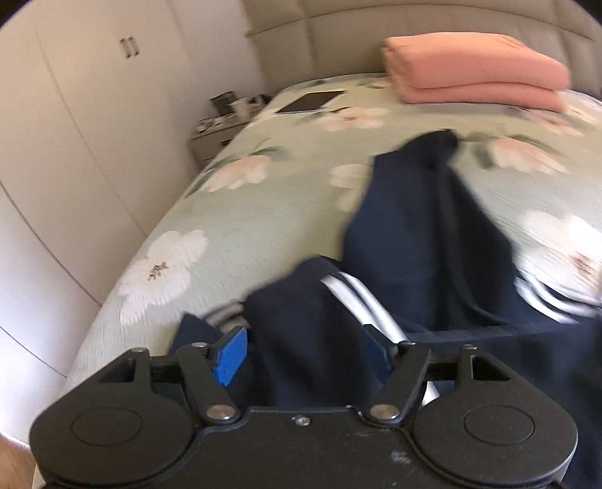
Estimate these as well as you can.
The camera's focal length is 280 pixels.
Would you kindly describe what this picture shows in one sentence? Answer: A black gripper with blue-tipped fingers is in front of a bed with a floral cover, on which lie a navy garment with white stripes, a folded peach-coloured cloth and a flat dark object.
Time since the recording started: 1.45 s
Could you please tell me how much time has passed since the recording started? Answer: 1.45 seconds
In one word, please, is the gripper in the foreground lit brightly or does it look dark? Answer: Dark
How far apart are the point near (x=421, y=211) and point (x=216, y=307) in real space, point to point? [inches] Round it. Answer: 10 inches
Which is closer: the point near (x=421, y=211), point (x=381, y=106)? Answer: the point near (x=421, y=211)
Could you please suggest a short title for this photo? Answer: Dark garment on a bed
